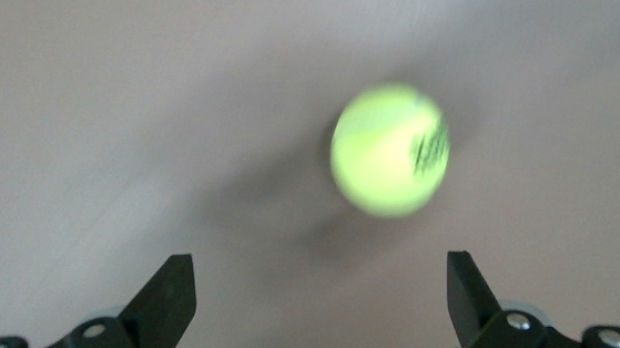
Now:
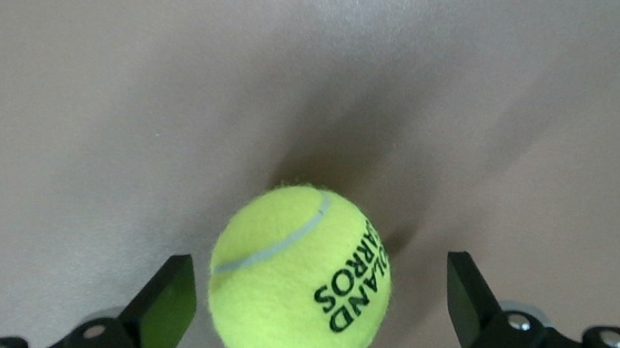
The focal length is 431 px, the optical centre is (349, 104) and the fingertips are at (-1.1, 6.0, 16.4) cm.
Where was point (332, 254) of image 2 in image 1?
[421, 131]
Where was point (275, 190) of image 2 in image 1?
[380, 87]
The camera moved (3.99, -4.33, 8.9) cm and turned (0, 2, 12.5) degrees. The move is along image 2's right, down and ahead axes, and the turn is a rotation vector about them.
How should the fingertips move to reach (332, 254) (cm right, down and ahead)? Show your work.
In image 1: (421, 131)
Lens distortion: small
Without the rotation = (421, 131) rotated by (0, -2, -12.5) degrees = (410, 116)
Disparity in y = 116 − 254 = -138 px
Pixels from centre = 116 − 104 = 12 px
Depth = (focal length × move down − pixels from centre × move ahead) / disparity = (431 × (-4.33) − 12 × 8.9) / (-138) = (-1866.23 − 106.8) / (-138) = -1973.03 / (-138) = 14.3 cm
Right of the camera = (x − centre x) × depth / focal length = (332 − 349) × 14.3 / 431 = -0.6 cm
Down from the camera = (y − centre y) × depth / focal length = (254 − 104) × 14.3 / 431 = 5.0 cm
From the fingertips = (right, down, depth) − fingertips = (-0.6, 5.0, 14.3) − (-1.1, 6.0, 16.4) = (0.5, -1.0, -2.1) cm
Between the fingers? maybe
